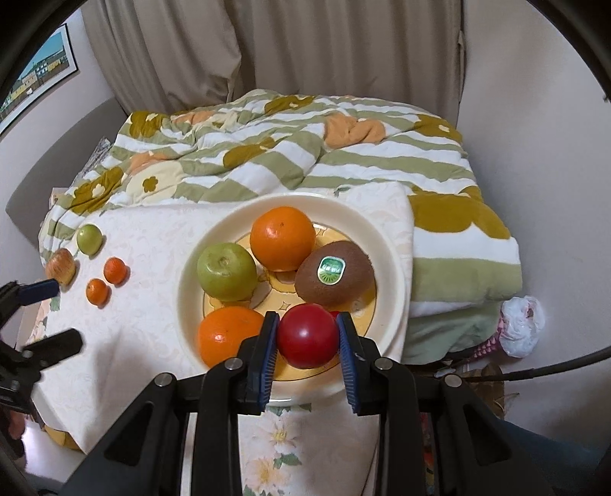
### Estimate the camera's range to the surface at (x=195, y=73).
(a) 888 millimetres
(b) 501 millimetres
(a)

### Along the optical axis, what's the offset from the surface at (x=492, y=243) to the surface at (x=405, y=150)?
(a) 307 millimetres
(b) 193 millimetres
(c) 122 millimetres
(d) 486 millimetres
(a)

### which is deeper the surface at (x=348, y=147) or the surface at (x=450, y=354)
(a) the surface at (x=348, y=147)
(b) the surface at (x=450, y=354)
(a)

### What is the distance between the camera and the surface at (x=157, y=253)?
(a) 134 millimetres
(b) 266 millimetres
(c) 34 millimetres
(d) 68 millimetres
(b)

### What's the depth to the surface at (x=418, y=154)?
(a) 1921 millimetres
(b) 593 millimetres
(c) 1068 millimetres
(b)

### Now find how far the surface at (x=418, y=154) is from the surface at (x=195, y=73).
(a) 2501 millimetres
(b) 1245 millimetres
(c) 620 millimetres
(b)

